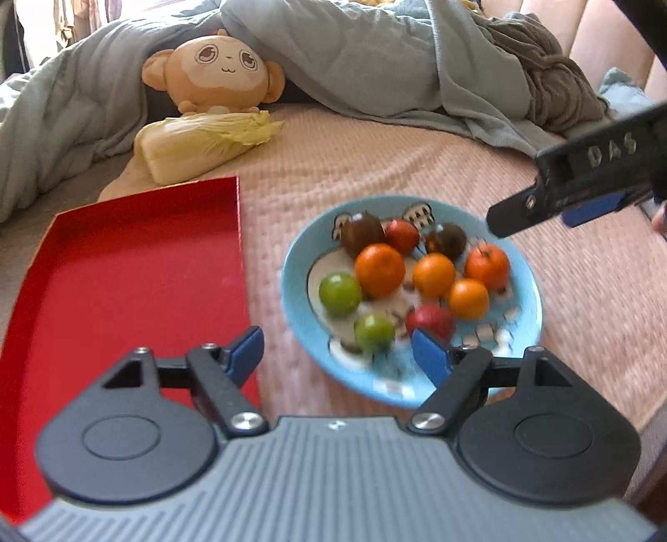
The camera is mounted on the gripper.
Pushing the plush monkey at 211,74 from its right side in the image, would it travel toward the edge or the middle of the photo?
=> the edge
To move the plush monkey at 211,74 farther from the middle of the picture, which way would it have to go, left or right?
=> left
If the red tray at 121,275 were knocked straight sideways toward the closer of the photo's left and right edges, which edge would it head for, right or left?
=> left
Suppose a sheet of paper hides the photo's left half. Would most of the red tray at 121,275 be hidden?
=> yes
